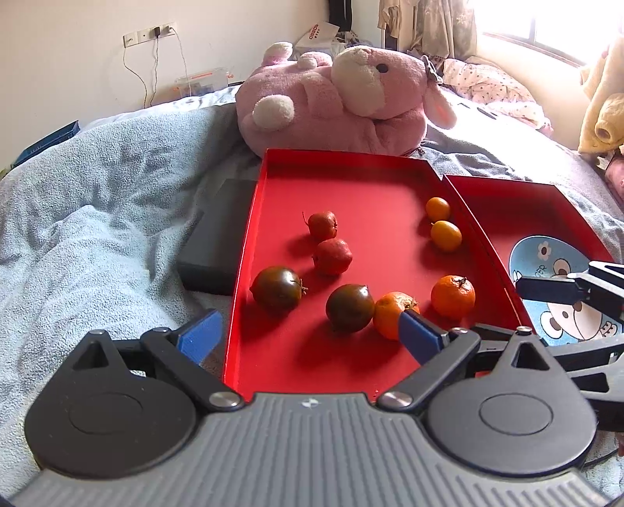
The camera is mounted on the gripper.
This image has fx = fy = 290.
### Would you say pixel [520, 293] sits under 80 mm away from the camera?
No

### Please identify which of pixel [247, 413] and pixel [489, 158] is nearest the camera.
Pixel [247, 413]

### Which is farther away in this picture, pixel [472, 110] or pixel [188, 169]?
Pixel [472, 110]

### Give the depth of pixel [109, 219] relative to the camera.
340 mm

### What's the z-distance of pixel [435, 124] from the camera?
490 mm

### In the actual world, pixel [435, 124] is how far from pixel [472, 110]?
683 mm

